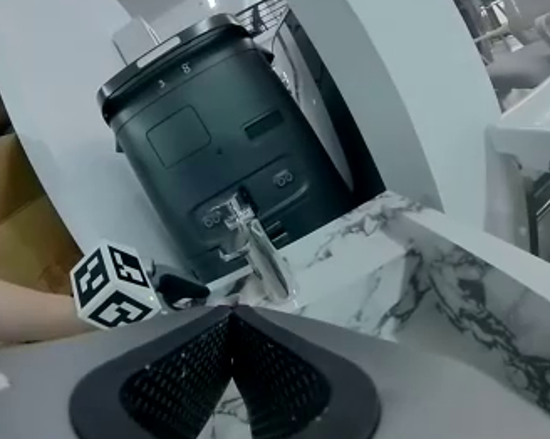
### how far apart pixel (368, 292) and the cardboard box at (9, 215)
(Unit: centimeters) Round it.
Approximately 92 cm

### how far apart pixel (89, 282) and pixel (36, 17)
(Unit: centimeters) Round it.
Approximately 119 cm

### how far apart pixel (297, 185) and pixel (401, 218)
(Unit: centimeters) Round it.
Approximately 39 cm

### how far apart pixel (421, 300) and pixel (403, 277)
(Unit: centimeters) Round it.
Approximately 6 cm

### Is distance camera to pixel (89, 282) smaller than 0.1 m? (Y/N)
N

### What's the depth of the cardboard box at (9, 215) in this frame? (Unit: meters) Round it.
Approximately 0.51 m

